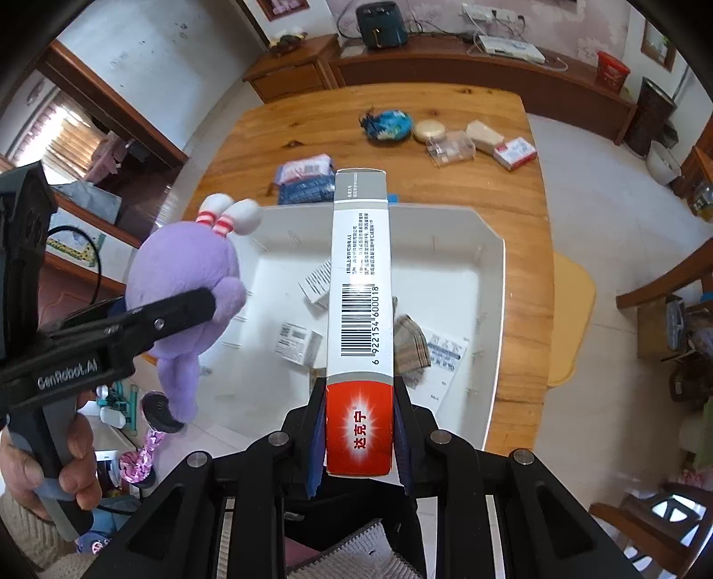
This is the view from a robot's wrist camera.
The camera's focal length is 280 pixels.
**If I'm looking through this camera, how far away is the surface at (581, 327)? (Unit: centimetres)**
Depth: 41.4 cm.

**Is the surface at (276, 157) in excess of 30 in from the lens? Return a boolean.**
false

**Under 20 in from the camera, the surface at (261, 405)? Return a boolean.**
true

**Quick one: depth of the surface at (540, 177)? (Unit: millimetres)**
It's roughly 289 mm from the lens.

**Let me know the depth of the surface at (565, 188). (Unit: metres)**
Around 0.917 m.

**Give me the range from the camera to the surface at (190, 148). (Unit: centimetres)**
About 172.4 cm from the camera.

